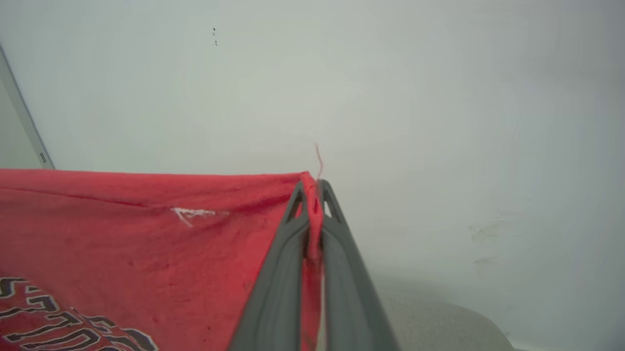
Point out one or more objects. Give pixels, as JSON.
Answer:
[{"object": "loose red thread", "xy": [319, 159]}]

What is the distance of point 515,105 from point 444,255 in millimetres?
379

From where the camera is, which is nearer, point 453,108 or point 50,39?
point 453,108

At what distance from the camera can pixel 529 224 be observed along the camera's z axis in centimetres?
51.9

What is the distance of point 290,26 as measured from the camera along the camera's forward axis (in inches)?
18.71

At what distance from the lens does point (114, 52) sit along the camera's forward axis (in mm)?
591

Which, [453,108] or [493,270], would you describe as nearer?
[453,108]

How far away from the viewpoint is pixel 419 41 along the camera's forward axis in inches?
17.08

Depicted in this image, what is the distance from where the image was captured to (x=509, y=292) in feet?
1.962

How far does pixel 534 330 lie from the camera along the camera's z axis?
0.626 metres

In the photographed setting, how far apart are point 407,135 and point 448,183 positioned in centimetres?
14.5

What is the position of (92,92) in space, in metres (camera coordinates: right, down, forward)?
(-0.624, -0.232, 0.653)

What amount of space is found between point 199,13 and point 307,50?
10.09 inches

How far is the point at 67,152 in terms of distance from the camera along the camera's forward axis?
778 mm

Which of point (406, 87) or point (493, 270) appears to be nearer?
point (406, 87)

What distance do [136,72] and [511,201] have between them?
3.122ft

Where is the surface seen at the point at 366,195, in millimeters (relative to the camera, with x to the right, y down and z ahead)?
(137, 55, 581)

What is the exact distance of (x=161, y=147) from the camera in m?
0.668
